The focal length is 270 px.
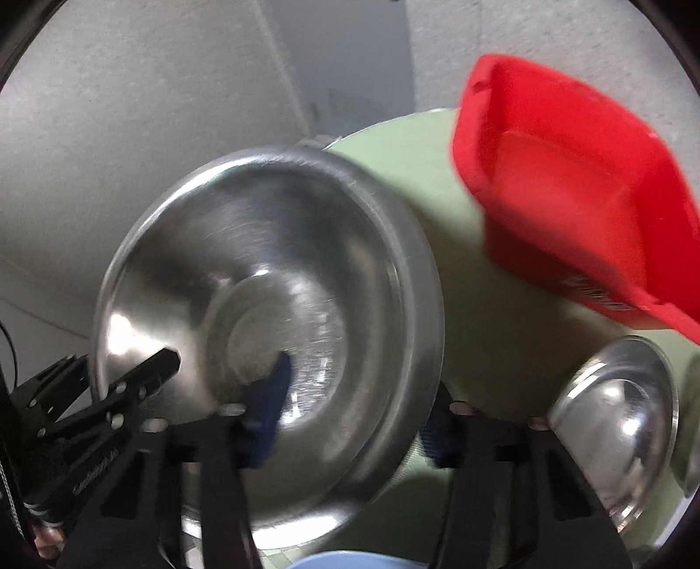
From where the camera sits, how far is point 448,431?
68 mm

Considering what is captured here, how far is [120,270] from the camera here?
131 mm

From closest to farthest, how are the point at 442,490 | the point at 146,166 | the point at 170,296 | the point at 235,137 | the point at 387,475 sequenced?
the point at 387,475 < the point at 442,490 < the point at 170,296 < the point at 146,166 < the point at 235,137

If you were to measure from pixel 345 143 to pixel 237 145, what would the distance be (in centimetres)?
147.1

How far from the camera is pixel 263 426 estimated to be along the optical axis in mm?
71

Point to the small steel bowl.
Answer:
(621, 420)

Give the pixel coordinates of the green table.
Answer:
(481, 307)

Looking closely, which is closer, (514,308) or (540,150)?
(514,308)

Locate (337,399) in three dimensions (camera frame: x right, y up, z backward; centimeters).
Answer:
(-0.5, -6.0, -13.5)

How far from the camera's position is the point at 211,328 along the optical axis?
0.169m

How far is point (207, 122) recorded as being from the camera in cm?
109.1

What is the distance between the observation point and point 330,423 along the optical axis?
0.124 meters

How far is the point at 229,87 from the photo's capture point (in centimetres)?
103.3

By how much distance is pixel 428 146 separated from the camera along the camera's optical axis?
0.661ft

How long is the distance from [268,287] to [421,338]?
0.119 meters

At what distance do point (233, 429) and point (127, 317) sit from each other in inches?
5.26

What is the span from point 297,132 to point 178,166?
2.767ft

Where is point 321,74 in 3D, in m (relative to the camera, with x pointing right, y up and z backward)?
(-0.126, 1.077, -1.044)
